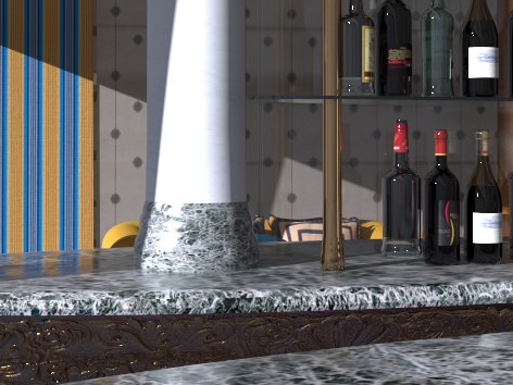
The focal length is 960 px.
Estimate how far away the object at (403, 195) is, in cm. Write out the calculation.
Endpoints: (400, 119), (400, 255)
Real size ≈ 24.3 cm
Apparent size = 255 - 119 = 136 px
Distance = focal length * real size / apparent size = 960 * 24.3 / 136 = 171.5 cm
